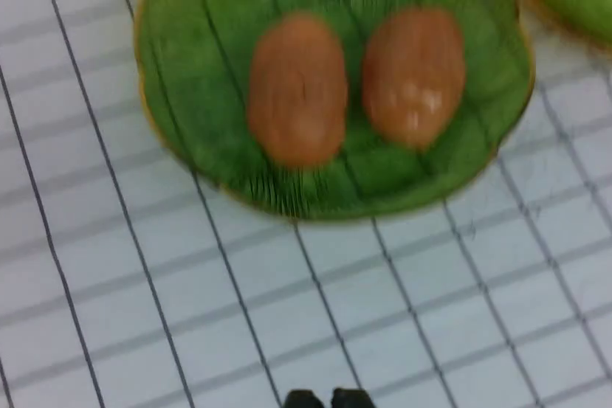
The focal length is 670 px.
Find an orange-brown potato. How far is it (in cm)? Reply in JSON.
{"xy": [415, 60], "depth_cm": 40.0}
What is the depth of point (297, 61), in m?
0.393
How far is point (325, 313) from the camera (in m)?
0.421
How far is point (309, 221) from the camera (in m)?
0.431
